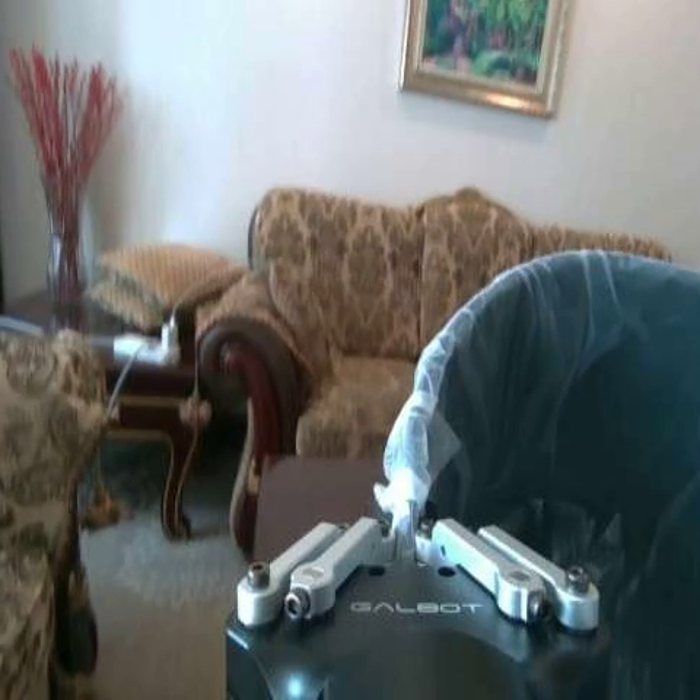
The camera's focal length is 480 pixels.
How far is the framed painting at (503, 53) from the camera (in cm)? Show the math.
Actual size ≈ 80.1 cm
Opposite edges: (405, 45), (562, 59)
Size in pixels = √((562 - 405)² + (59 - 45)²) = 158 px
Distance = focal length × actual size / size in pixels = 480 × 80.1 / 158 = 243.3 cm
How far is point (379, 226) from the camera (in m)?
2.127
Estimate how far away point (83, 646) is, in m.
1.120
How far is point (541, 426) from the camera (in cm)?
27.8
